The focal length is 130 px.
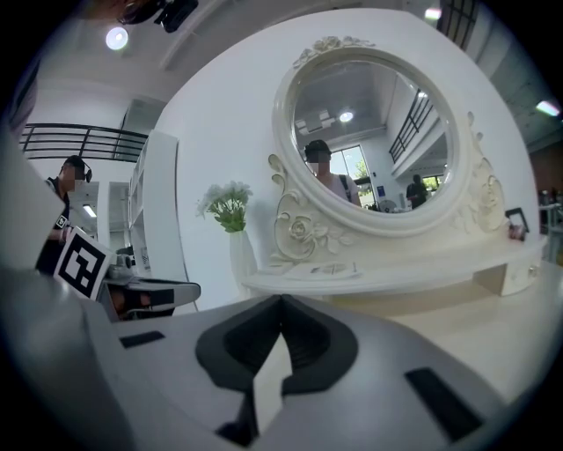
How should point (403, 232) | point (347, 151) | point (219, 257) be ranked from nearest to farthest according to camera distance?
point (403, 232), point (347, 151), point (219, 257)

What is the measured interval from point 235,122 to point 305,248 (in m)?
0.624

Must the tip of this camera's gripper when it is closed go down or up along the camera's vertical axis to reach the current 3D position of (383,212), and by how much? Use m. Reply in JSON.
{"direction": "up", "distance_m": 0.084}

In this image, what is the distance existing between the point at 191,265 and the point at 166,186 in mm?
618

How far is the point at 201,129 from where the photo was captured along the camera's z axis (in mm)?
653

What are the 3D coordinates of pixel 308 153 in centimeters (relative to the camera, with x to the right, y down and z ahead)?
(6.9, -19.5, 32.1)

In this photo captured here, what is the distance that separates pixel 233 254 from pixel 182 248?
0.795 m

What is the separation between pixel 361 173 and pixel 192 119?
1.230 metres

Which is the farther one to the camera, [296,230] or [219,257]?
[219,257]

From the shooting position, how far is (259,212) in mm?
457

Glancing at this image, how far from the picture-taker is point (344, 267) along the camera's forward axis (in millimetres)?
251

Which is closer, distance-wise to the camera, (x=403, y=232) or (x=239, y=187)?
(x=403, y=232)

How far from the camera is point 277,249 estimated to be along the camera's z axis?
37.3 cm

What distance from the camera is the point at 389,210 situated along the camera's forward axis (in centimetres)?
24.1

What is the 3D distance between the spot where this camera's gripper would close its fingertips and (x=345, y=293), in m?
0.139

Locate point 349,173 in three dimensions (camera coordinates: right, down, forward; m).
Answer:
(0.169, -0.135, 0.299)

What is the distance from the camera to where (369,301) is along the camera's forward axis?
9.71 inches

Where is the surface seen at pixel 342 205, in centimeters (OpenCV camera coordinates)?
(13.2, -4.7, 27.3)

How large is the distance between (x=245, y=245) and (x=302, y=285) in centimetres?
19.7

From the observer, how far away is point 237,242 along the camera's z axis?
0.345 m

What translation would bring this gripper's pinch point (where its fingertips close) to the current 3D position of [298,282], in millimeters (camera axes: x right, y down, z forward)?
(37, 48, 127)

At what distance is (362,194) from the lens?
0.275 meters

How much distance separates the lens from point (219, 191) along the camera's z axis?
0.987 ft

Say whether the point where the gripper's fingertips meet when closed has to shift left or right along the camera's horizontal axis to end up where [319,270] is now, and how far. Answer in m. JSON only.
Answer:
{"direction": "right", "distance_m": 0.086}

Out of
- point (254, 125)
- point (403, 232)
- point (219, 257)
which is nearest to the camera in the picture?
point (403, 232)

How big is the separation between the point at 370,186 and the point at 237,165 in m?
0.486
